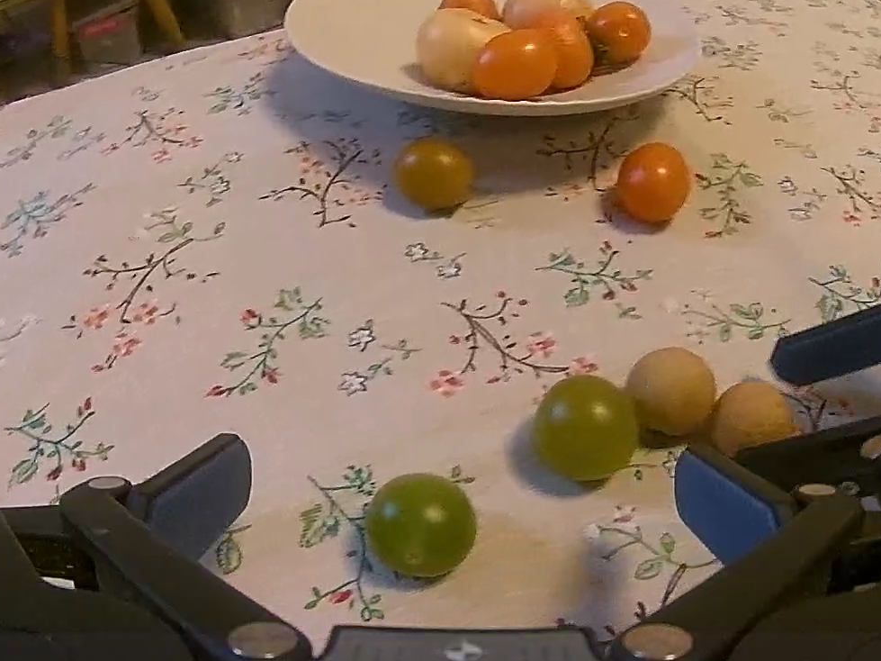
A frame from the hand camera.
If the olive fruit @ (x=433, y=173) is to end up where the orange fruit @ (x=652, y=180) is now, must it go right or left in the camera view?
right

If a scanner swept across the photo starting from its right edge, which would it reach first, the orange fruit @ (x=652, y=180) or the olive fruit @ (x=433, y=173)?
the orange fruit

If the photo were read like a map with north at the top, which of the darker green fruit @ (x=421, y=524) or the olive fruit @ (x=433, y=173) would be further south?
the darker green fruit

